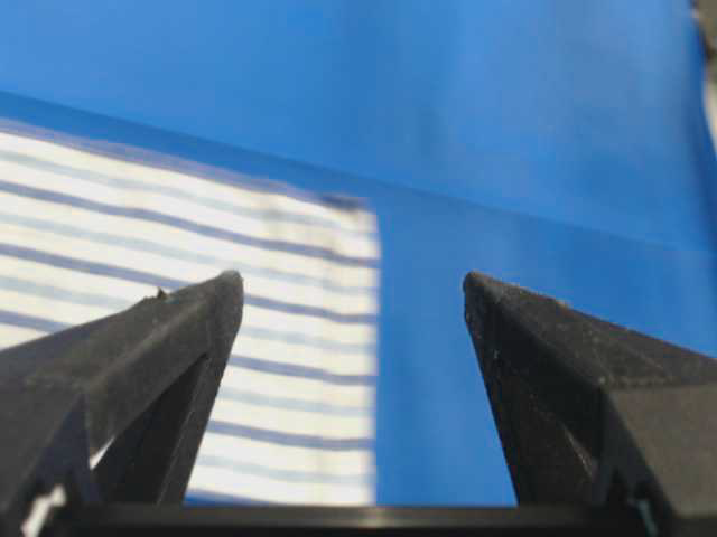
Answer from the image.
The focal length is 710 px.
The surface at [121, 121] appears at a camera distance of thirty-two centimetres.
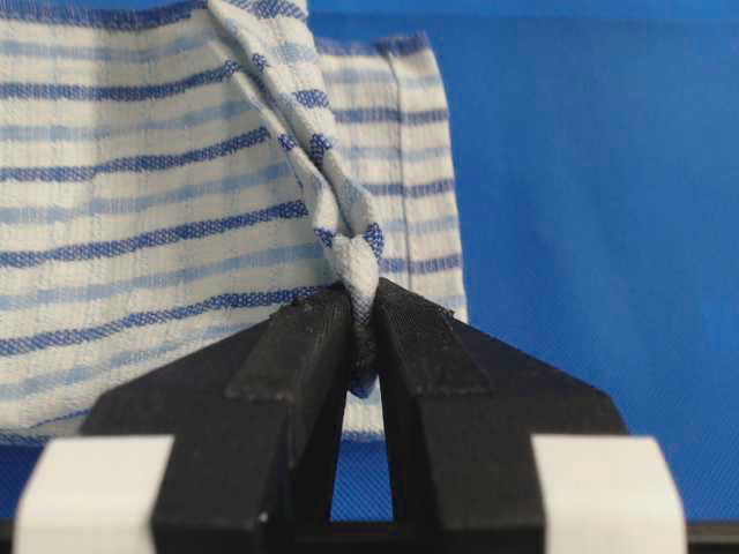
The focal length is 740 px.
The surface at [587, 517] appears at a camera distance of seven centimetres.
